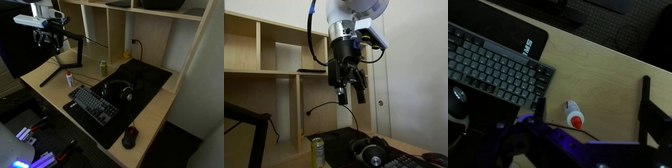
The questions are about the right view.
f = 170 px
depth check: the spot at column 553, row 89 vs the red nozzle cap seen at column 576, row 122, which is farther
the spot at column 553, row 89

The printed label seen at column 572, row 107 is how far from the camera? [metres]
0.438 m

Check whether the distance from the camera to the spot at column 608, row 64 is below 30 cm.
no

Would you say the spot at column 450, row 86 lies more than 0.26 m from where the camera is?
yes

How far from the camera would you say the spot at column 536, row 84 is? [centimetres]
45.9 cm

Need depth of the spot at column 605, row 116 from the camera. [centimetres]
52.3 cm

